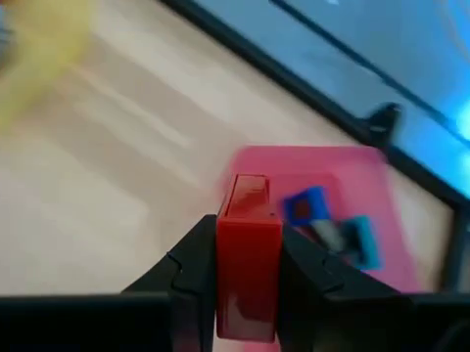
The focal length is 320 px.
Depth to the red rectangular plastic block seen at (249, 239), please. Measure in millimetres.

80 mm

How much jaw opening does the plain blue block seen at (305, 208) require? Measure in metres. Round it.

0.04 m

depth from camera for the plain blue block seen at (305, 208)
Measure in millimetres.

344 mm

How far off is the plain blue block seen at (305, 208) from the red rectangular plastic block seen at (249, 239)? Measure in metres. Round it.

0.28 m

